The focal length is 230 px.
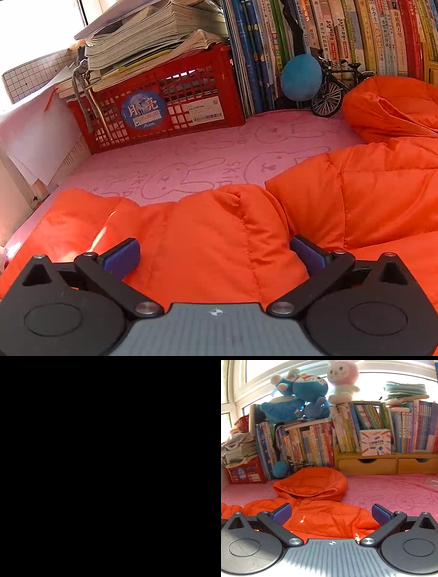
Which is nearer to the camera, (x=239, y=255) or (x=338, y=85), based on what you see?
(x=239, y=255)

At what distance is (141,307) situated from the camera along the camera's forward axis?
0.193ft

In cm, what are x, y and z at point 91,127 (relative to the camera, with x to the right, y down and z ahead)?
(-25.9, -10.5, 41.4)

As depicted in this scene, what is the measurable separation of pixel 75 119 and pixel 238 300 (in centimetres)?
51.5

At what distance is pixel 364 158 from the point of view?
0.502 feet

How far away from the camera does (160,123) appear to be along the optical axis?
41.2cm

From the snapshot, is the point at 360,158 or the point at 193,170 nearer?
the point at 360,158

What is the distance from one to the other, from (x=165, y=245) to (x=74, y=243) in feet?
0.21

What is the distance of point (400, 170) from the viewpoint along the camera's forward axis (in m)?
0.13

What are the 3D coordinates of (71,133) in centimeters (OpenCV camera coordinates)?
(-32.6, -10.0, 42.9)

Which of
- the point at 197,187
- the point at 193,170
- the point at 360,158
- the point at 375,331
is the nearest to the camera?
the point at 375,331

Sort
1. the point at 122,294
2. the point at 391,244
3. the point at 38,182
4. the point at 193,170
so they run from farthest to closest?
1. the point at 38,182
2. the point at 193,170
3. the point at 391,244
4. the point at 122,294

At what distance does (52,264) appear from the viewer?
7.2 cm

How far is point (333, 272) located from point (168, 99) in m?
0.38

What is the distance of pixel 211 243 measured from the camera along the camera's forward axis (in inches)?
4.88

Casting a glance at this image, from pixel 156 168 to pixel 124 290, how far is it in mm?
261

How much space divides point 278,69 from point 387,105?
20.1 centimetres

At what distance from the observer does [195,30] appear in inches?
11.83

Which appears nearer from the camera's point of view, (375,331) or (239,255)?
(375,331)

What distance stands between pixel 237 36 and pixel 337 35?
17.5 cm

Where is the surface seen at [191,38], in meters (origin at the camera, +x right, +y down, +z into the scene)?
(-0.033, -0.173, 0.246)

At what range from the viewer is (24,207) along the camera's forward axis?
314 mm

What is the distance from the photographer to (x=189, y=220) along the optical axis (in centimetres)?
14.2
